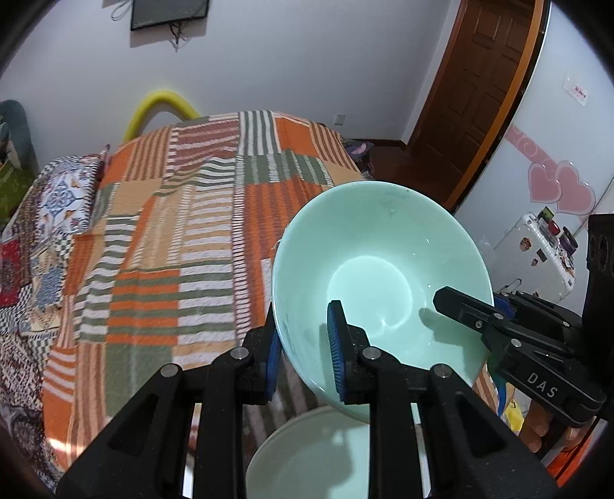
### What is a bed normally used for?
It is used for sleeping or resting.

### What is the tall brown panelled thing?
It is a door.

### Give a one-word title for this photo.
Bedroom

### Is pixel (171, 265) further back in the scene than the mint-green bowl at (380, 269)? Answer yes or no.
Yes.

